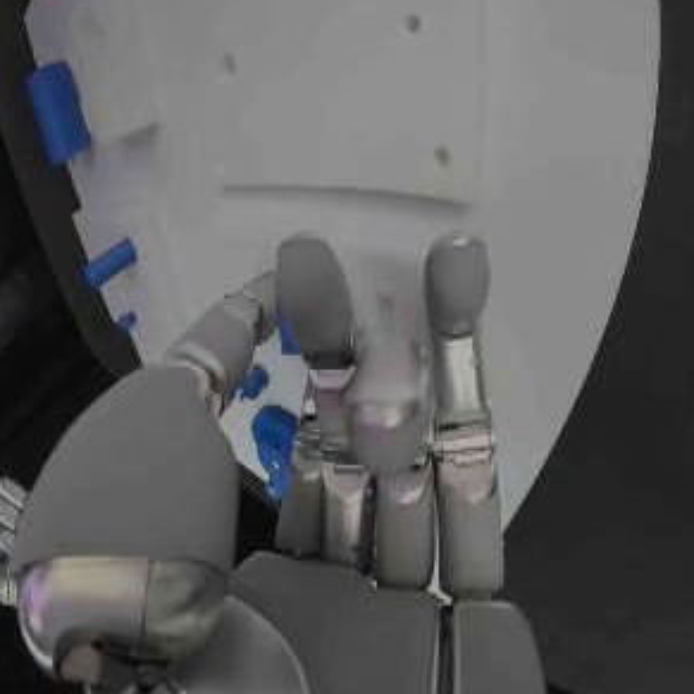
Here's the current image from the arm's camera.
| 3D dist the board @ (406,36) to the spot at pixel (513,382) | 10 centimeters |
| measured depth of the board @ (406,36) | 8 centimeters |
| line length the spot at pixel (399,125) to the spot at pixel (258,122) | 5 centimeters |
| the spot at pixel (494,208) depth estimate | 10 centimeters |
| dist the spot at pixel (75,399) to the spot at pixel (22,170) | 102 centimeters |
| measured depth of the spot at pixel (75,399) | 98 centimeters |
